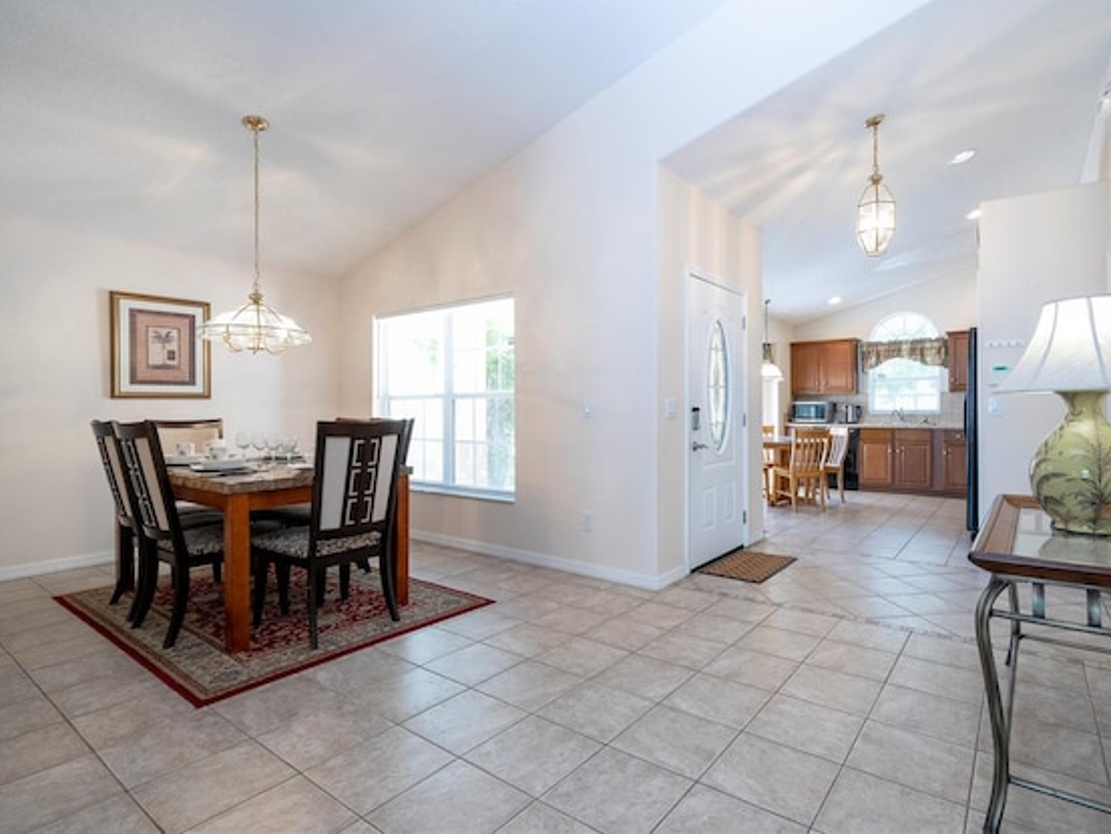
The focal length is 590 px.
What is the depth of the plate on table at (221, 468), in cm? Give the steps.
Edges: (191, 468), (251, 466)
Physical size ≈ 32.5 cm
Size in pixels = √((251 − 191)² + (468 − 466)²) = 60 px
Depth = focal length × physical size / size in pixels = 590 × 32.5 / 60 = 319.6 cm
